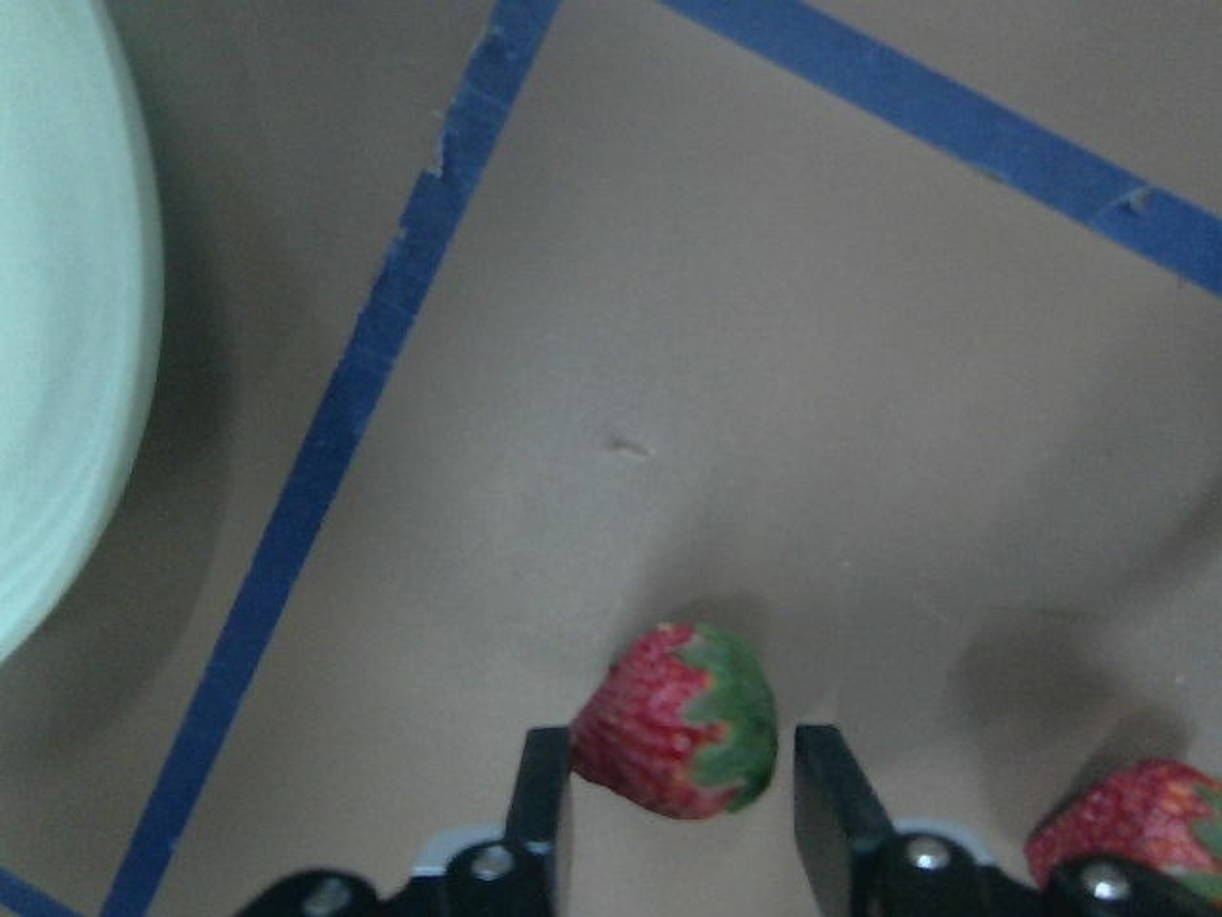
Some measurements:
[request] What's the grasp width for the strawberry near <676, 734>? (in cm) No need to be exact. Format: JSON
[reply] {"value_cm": 3}
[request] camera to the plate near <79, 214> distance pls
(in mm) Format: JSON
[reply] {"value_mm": 152}
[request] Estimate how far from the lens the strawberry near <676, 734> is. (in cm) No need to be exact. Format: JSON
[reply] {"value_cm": 14}
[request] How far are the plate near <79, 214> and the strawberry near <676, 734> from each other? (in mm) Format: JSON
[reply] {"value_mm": 134}
